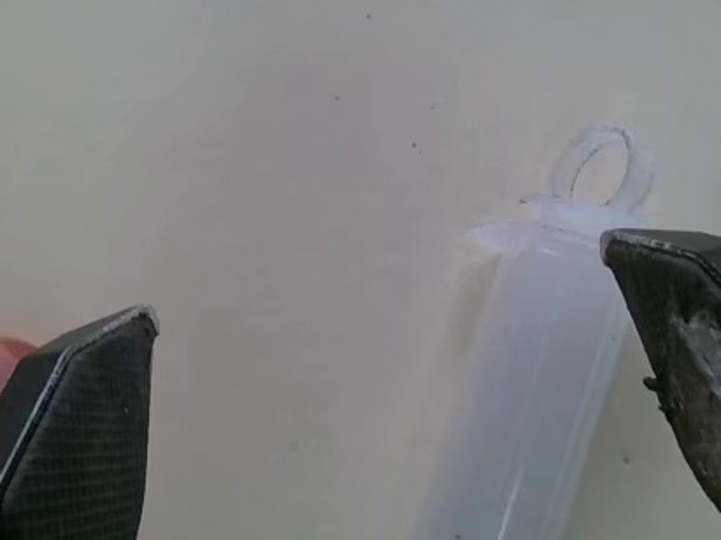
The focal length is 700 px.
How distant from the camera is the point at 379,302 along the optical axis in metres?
0.202

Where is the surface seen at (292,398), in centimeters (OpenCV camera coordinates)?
(-2.0, 3.7, 20.0)

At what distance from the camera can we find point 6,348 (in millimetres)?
207

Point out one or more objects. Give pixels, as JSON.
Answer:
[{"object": "syringe", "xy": [539, 400]}]

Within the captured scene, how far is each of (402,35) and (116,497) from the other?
17.5 centimetres

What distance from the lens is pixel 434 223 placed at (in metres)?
0.204

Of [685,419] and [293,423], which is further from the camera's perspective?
[293,423]

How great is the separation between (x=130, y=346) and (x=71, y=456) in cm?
2.6

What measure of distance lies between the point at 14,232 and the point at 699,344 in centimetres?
20.9

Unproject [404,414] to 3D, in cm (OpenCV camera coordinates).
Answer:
(1.2, 4.0, 19.4)

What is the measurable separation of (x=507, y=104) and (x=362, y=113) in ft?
0.143

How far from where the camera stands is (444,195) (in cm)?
20.5

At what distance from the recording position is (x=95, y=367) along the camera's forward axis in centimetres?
7.9

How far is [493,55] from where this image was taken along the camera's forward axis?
212 mm

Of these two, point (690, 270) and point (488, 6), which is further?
point (488, 6)

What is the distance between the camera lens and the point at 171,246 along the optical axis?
21.3 centimetres

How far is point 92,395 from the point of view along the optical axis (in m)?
0.077

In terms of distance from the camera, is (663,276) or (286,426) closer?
(663,276)
